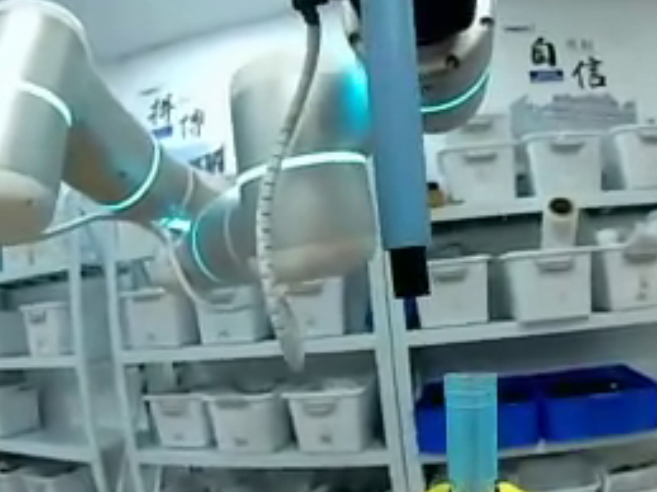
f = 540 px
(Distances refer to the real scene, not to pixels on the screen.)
How distant is pixel (69,374) from pixel (447,285)?
Answer: Around 2.26 m.
How much distance separates the camera from pixel (508,361)?
Answer: Around 2.19 m.
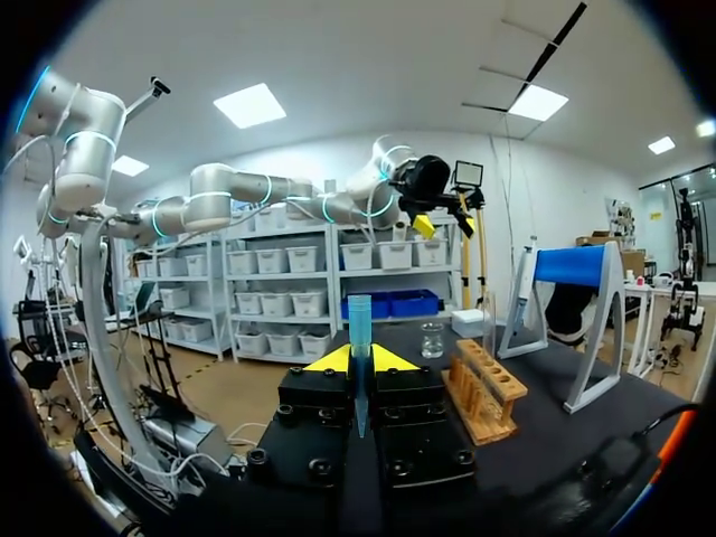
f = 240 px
How distant is pixel (363,95) from pixel (549,226)?
Answer: Around 2.81 m.
How much distance separates the camera from pixel (549,226)?
Answer: Around 2.41 m.
